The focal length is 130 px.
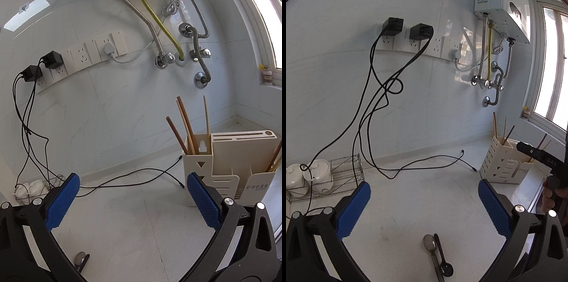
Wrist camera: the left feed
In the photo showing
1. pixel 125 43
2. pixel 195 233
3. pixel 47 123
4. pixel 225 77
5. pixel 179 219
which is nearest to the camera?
pixel 195 233

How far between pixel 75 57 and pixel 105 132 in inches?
10.86

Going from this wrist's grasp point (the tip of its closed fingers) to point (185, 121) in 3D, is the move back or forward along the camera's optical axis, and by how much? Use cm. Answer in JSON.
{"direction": "forward", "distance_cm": 14.6}

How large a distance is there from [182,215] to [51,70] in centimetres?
57.1

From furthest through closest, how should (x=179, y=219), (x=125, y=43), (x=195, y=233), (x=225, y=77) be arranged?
(x=225, y=77) > (x=125, y=43) > (x=179, y=219) > (x=195, y=233)

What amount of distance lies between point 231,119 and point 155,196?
51.4 cm

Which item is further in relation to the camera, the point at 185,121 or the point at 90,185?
the point at 90,185

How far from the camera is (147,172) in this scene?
472mm

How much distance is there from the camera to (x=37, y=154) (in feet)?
1.402

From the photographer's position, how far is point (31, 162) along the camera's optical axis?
434 millimetres

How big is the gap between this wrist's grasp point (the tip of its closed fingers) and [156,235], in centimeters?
23.4

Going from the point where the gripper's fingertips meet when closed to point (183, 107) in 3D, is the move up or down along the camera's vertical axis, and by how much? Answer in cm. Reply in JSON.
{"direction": "up", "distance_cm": 10.6}

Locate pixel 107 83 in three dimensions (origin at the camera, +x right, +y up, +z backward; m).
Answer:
(-0.105, 0.182, -0.387)

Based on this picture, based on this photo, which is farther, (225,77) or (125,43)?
(225,77)

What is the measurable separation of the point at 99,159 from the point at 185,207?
0.350 meters

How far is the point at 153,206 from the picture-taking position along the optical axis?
0.338m

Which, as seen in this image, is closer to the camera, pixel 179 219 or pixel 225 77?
pixel 179 219

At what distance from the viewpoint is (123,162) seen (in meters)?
0.513

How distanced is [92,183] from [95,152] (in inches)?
5.24

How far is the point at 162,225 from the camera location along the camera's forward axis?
0.278m

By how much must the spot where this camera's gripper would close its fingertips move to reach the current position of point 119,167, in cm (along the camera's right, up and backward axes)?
(-7.4, -7.0, -38.2)

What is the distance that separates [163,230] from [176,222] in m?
0.036

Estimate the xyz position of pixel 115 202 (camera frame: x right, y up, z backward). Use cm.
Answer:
(-7.9, -19.6, -38.6)

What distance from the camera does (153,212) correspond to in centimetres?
32.0

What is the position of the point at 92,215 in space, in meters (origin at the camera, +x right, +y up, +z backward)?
(-0.151, -0.237, -0.354)

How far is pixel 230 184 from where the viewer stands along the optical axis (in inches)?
8.43

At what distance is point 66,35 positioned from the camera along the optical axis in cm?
28.1
